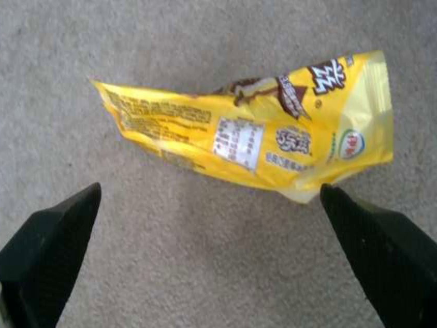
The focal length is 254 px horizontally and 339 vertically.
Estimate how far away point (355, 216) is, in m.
0.098
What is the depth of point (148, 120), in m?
0.175
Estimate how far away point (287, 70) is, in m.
0.197
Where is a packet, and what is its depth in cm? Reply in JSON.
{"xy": [256, 137], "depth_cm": 17.5}
